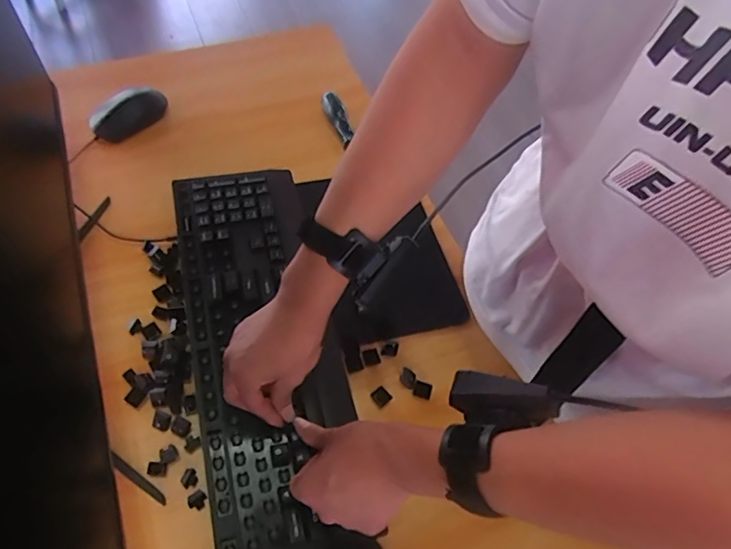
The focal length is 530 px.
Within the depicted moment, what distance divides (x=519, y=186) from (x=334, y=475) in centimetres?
30.8

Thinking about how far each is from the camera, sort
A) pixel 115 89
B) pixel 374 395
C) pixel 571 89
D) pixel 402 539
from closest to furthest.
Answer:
pixel 571 89
pixel 402 539
pixel 374 395
pixel 115 89

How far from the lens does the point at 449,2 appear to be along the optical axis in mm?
368

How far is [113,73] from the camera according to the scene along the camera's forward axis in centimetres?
70.8

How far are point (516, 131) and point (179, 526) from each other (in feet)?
1.73

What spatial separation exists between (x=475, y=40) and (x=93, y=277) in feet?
1.51

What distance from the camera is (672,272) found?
27.6cm

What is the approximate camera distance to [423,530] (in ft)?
1.62

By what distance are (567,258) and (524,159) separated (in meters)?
0.21

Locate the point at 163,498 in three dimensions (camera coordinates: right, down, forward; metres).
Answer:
(-0.186, 0.207, 0.468)

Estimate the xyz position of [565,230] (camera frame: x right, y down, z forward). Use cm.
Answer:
(12.0, -2.6, 33.6)

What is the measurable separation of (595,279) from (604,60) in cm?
12.0

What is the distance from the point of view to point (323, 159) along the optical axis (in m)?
0.72

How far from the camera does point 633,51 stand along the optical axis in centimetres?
28.6

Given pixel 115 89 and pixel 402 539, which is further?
pixel 115 89

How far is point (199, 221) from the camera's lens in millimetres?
599

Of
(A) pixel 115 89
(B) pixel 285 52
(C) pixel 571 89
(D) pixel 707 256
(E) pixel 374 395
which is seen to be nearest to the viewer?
(D) pixel 707 256

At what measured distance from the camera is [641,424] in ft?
0.99

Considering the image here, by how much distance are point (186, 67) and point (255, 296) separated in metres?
0.40

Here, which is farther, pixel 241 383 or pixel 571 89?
pixel 241 383

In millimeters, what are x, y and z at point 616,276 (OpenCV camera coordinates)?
(135, 1, 304)

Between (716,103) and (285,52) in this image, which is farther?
(285,52)

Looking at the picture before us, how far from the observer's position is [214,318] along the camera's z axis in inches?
21.67
